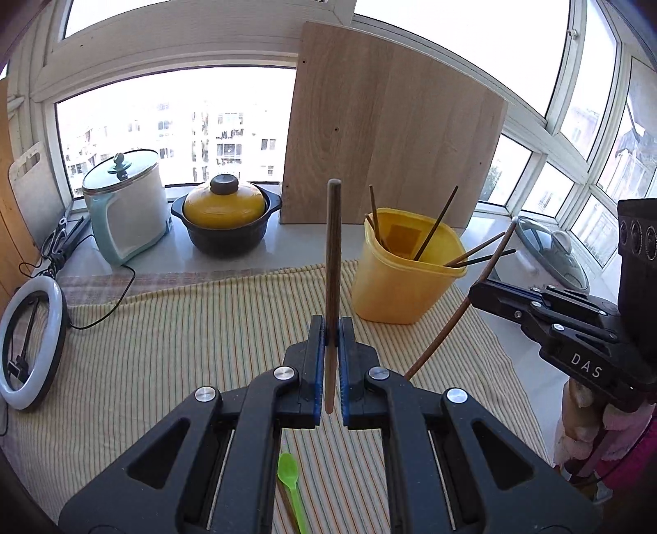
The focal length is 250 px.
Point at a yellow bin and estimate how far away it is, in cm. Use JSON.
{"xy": [393, 288], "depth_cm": 30.5}
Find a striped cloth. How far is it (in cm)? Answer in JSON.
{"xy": [124, 373], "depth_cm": 22.1}
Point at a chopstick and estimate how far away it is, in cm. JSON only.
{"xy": [434, 226], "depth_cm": 34.8}
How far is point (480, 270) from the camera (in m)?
0.536
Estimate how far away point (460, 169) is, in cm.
53.5
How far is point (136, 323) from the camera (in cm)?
27.6
